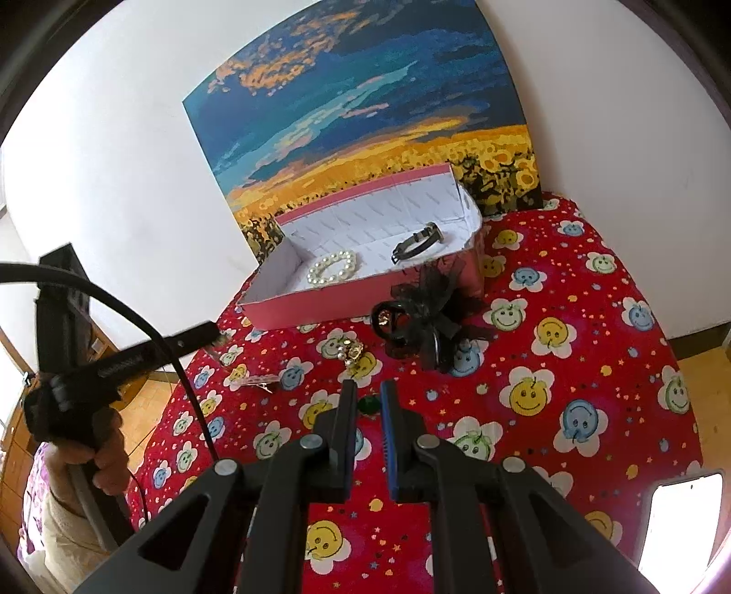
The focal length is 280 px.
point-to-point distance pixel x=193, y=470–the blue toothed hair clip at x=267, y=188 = blue toothed hair clip not visible
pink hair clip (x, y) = x=258, y=382
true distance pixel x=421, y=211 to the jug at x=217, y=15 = not in frame
